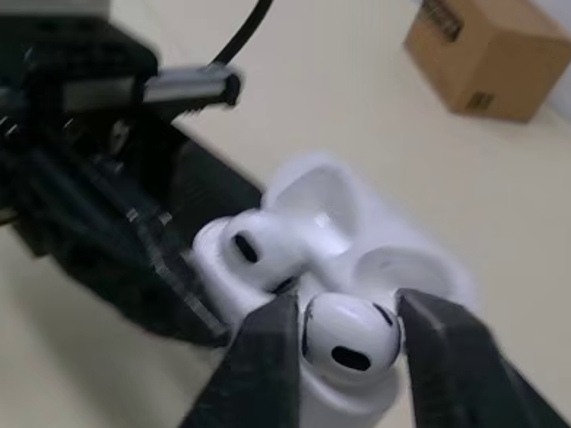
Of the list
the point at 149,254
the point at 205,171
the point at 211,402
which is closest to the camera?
the point at 211,402

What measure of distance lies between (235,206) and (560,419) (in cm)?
8.7

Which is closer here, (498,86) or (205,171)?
(205,171)

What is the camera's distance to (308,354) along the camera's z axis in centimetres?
9.8

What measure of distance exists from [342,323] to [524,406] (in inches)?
1.41

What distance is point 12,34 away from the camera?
0.149 meters

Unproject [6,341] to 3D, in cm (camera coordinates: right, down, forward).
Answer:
(-12.9, 5.9, 26.4)

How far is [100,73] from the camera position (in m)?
0.150

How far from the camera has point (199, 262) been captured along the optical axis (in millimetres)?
111

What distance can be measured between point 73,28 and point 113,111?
0.025m

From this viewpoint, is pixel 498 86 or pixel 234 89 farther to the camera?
pixel 498 86

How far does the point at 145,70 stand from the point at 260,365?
0.360 ft

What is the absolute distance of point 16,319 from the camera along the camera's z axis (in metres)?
0.273

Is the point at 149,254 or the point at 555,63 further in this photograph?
the point at 555,63

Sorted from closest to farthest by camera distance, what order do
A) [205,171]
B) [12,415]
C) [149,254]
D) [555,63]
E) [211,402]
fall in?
[211,402]
[149,254]
[205,171]
[12,415]
[555,63]

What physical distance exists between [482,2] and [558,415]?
538 millimetres

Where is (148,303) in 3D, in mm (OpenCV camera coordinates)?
(-27, 18, 113)

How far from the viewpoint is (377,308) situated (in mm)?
97

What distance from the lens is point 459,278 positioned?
0.372 feet

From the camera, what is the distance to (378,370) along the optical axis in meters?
0.095

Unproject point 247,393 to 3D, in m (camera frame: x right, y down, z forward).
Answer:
(-0.005, 0.021, 0.067)

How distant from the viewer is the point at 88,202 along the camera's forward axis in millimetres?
124
